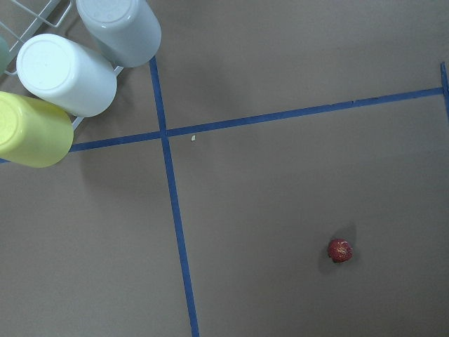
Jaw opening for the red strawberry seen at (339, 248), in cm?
About 2.9 cm.
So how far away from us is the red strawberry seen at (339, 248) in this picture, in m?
It's roughly 0.415 m from the lens.
